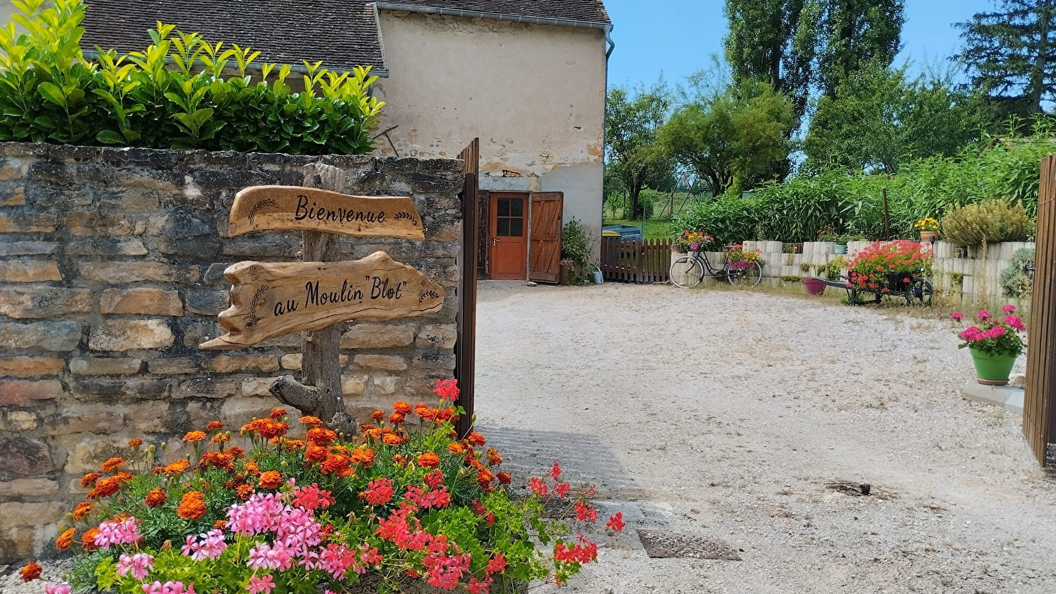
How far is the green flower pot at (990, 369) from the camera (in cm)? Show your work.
Edges: (971, 356), (1017, 356)
Real span ≈ 36.0 cm
Span in pixels = 1017 - 971 = 46 px
Focal length ≈ 740 px
Distance = focal length × real span / span in pixels = 740 × 36.0 / 46 = 579.1 cm
